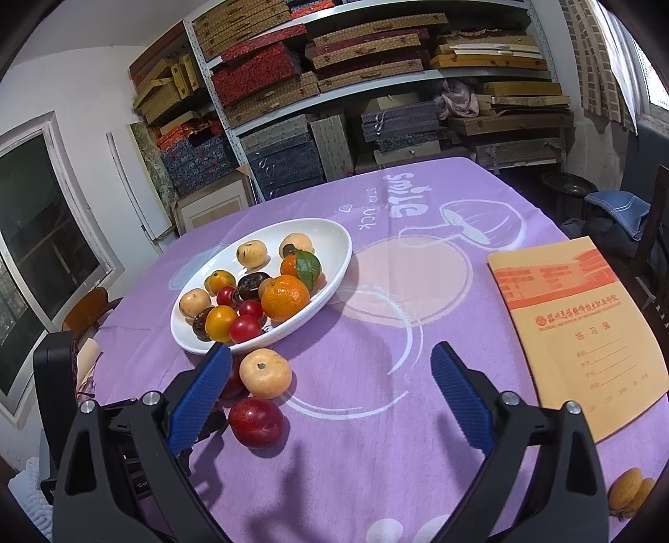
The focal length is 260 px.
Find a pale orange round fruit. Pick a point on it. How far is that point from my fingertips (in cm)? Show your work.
Where the fingertips would meet: at (333, 346), depth ≈ 12.9 cm
Pale orange round fruit: at (287, 295), depth ≈ 23.2 cm
Ahead = object depth − fingertip depth = 23.2 − 12.9 = 10.3 cm
Right of the fingertips ≈ -4.1 cm
Down from the fingertips ≈ -1.9 cm
Total distance = √(ahead² + right² + down²) = √(10.3² + (-4.1)² + (-1.9)²) = 11.2 cm
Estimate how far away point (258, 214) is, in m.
0.64
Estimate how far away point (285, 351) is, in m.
0.24
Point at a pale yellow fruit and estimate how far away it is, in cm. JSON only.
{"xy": [266, 374], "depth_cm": 18.5}
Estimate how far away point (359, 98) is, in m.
1.14
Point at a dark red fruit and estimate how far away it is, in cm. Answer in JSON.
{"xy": [256, 421], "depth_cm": 14.7}
